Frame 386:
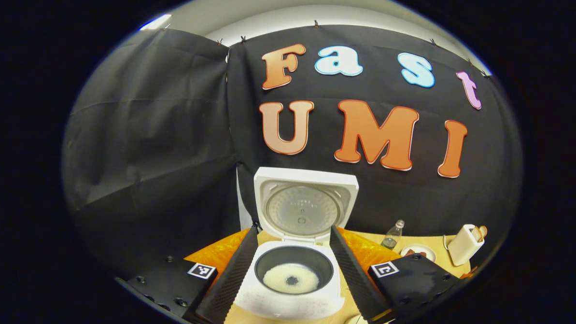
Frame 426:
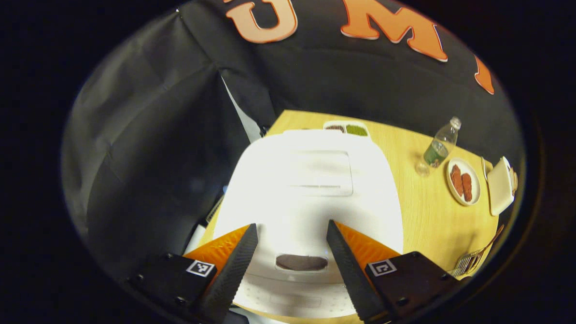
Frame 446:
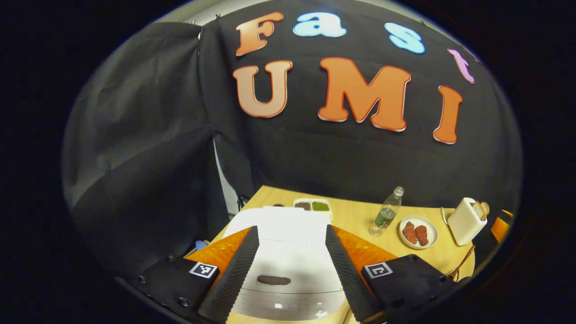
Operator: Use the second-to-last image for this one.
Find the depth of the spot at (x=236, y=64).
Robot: approximately 66.1 cm
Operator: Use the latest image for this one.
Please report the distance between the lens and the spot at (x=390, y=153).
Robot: approximately 54.3 cm
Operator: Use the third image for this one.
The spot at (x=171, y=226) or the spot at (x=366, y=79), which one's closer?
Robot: the spot at (x=366, y=79)
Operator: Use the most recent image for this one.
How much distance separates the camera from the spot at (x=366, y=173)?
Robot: approximately 62.7 cm
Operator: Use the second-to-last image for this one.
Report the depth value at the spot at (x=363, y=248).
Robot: approximately 9.0 cm
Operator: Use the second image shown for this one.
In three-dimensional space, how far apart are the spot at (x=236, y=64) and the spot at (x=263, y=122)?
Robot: approximately 49.8 cm
